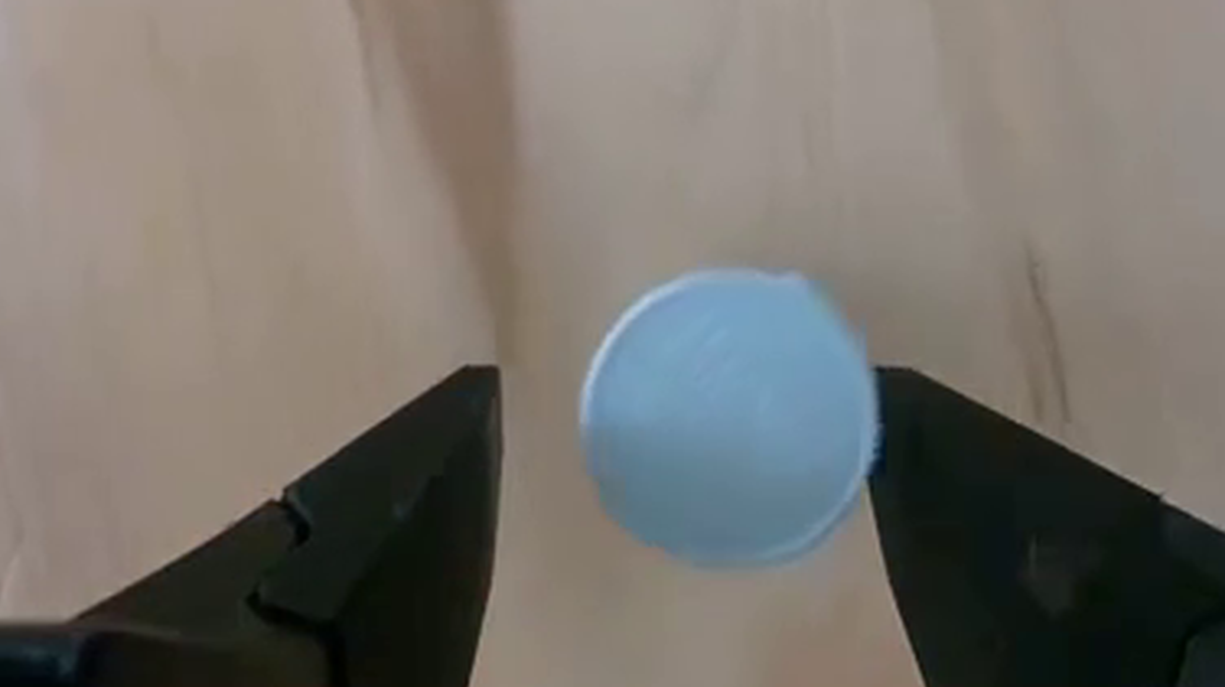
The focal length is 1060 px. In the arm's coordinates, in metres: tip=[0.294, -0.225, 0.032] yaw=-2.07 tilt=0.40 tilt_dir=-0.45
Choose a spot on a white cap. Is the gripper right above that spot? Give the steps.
White cap: at (724, 408)
Spot straight below the gripper: (703, 420)
Gap right in the picture ≈ 0.000 m
Gap up in the picture ≈ 0.004 m
Picture right, in the arm's axes = (cos(yaw), sin(yaw)) = (cos(-2.07), sin(-2.07)) = (-0.479, -0.878)
Picture up, in the arm's axes = (-sin(yaw), cos(yaw)) = (0.878, -0.479)
Move = gap right × picture right + gap up × picture up = 0.000 × (-0.479, -0.878) + 0.004 × (0.878, -0.479) = (0.004, -0.002) m
Goal = tip + move = (0.294, -0.225) + (0.004, -0.002) = (0.298, -0.227) m
Distance to move = √(0.004² + (-0.002)²) = 0.004 m
Lined up (within 0.02 m)? 0.004 < 0.02, so yes
